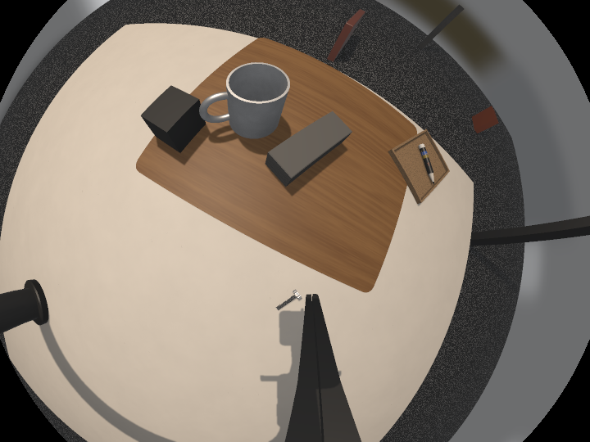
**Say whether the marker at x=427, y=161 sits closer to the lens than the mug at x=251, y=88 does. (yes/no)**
No.

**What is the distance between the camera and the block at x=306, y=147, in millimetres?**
231 millimetres.

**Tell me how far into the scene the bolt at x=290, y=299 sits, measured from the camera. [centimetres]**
23 centimetres.

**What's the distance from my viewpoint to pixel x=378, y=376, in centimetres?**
26 centimetres.

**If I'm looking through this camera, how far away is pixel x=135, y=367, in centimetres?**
17 centimetres.

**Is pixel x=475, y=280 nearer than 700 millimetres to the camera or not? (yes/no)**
No.

